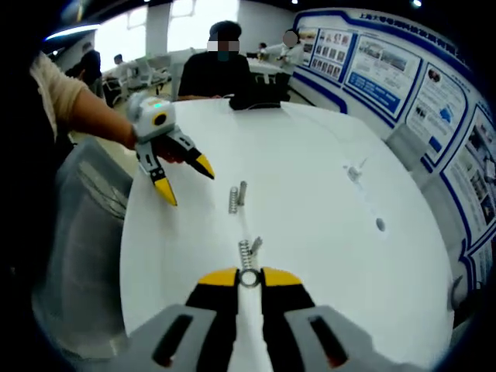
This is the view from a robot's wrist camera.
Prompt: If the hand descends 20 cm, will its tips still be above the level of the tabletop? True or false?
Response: false

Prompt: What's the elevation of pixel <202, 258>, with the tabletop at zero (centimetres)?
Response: 0.0 cm

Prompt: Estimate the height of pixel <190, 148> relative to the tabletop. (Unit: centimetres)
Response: 8.3 cm

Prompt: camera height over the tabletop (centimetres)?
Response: 26.4 cm

